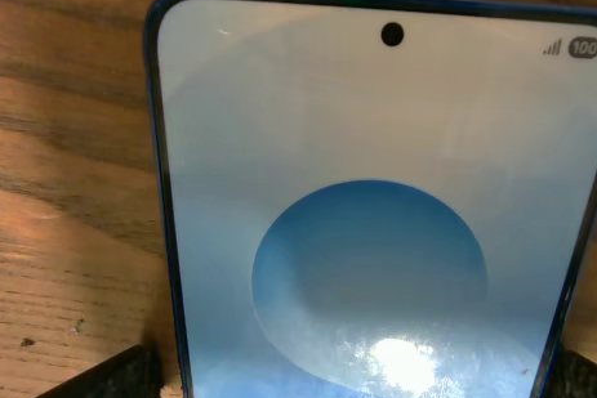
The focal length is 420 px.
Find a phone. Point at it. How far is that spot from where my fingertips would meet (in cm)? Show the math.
Where the fingertips would meet: pixel (349, 371), depth ≈ 9.5 cm
Phone: pixel (390, 126), depth ≈ 6.8 cm
Forward = object depth - fingertip depth = 6.8 - 9.5 = -2.7 cm
Right of the fingertips ≈ 0.7 cm
Down from the fingertips ≈ -4.9 cm
Straight-line distance = √(forward² + right² + down²) = √((-2.7)² + 0.7² + (-4.9)²) = 5.6 cm
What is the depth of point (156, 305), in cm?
9.0
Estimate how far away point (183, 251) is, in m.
0.077
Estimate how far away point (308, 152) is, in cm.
7.0
